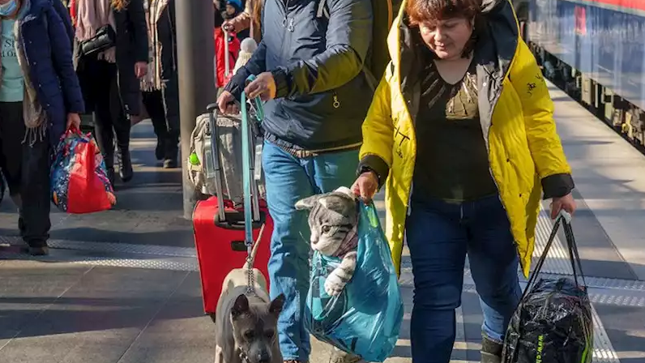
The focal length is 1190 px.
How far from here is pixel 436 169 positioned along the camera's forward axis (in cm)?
415

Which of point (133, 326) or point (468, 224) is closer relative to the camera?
point (468, 224)

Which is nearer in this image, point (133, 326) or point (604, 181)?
point (133, 326)

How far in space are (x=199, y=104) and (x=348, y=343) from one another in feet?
12.7

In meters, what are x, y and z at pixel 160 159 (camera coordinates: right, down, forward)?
(-1.44, -0.20, 10.53)

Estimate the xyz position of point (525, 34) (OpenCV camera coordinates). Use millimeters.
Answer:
(3788, -2747, 22191)

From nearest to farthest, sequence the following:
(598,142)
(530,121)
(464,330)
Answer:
1. (530,121)
2. (464,330)
3. (598,142)

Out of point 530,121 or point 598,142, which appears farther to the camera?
point 598,142

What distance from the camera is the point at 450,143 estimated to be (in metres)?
4.12

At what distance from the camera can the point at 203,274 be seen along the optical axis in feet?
17.6

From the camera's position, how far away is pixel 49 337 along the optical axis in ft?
18.1

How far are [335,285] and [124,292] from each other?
2.36 m

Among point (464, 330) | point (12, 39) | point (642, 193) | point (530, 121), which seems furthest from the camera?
point (642, 193)

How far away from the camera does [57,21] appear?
6.99 m

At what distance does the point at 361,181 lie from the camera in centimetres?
409

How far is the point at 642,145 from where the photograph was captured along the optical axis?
11.5 meters

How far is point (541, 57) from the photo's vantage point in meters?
20.5

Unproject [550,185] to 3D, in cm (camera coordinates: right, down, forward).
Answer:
(79, 1, 411)

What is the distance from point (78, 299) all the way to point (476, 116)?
115 inches

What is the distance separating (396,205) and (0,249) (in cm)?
387

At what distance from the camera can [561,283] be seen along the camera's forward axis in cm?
416

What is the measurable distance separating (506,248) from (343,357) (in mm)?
1114

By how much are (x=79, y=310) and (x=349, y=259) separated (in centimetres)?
225
